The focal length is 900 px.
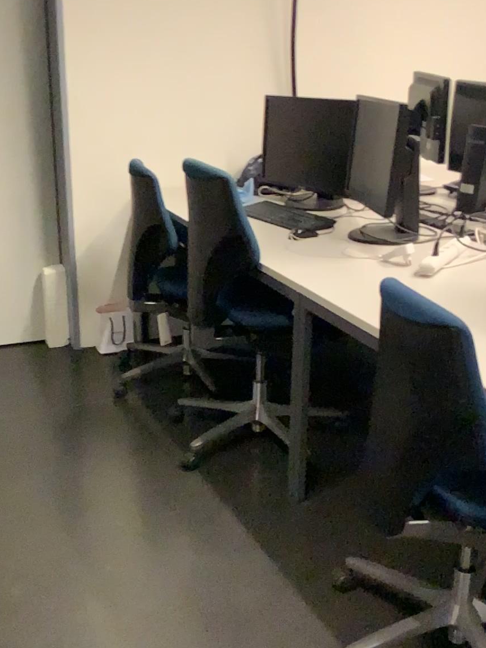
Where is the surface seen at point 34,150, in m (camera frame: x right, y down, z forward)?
(-0.94, -0.78, 4.02)

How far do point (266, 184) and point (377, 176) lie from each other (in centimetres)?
91

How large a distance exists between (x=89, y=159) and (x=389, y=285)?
7.44 feet

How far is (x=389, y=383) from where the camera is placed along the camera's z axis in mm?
1985

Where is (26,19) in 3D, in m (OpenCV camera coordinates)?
(-0.93, -1.31, 3.83)

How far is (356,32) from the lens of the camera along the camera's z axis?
4288 mm

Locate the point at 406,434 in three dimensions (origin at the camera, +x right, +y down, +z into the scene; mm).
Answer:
(345, 233, 1913)

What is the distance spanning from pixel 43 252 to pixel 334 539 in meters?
2.12

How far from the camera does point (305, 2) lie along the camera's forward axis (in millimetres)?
4137

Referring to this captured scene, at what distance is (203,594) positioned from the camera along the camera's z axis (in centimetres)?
243

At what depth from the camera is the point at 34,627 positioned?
2.26m

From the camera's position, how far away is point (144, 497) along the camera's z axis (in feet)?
9.58

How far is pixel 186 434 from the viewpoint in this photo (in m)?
3.30

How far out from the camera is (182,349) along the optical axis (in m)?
3.14

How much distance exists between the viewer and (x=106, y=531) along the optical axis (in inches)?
107
